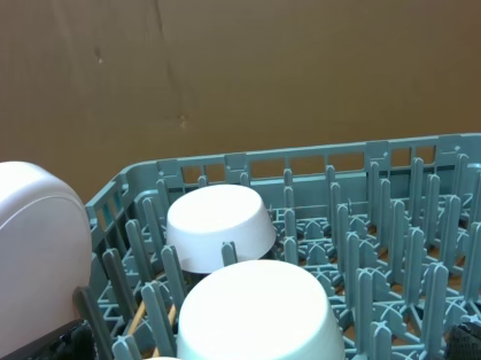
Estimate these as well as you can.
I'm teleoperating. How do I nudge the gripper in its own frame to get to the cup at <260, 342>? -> It's 0.007m to the left, 0.087m down and 0.087m forward in the gripper's frame.
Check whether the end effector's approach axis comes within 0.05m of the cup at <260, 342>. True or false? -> false
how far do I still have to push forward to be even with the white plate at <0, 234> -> Roughly 0.082m.
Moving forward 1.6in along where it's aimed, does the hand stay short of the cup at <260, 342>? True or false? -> true
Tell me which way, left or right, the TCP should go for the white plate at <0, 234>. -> Pretty sure it's left.
